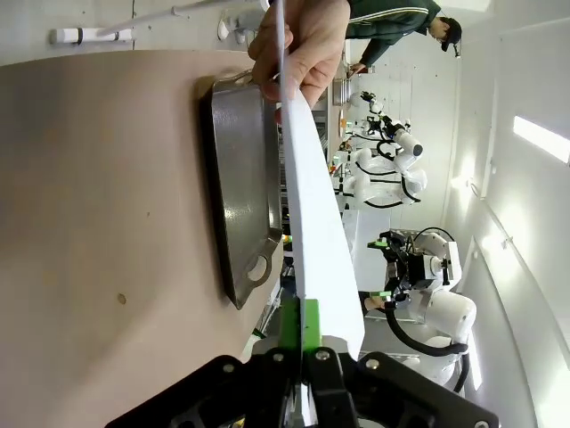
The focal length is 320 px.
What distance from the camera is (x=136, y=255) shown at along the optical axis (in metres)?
0.327

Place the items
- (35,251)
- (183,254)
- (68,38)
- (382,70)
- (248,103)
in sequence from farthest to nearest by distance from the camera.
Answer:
(382,70) → (68,38) → (248,103) → (183,254) → (35,251)

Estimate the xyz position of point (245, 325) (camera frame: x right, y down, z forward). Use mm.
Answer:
(-97, 214, 687)

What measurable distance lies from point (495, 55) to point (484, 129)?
0.913m

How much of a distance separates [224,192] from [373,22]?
76.20 inches

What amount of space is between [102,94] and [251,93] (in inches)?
14.73

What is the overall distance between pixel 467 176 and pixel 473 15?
6.944 ft

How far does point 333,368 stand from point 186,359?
1.367 ft

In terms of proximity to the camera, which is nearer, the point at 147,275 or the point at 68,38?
the point at 147,275

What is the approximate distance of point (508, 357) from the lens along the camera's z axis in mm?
2207

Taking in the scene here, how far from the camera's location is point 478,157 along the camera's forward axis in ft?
11.070

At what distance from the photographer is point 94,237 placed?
26.3 cm

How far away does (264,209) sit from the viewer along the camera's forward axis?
0.729m

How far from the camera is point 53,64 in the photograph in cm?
18.5

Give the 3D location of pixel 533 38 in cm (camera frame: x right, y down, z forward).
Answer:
(198.3, -153.3, 170.7)

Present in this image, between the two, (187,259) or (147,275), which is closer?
(147,275)

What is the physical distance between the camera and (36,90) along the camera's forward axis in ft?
0.574

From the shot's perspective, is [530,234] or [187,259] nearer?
[187,259]

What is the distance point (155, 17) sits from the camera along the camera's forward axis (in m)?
1.067

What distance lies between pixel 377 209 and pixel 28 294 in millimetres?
2385

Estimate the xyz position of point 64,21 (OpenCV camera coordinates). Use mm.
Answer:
(-892, -820, 854)

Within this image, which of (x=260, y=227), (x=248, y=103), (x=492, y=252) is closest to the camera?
(x=248, y=103)

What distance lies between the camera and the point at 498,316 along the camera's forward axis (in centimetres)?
257.5
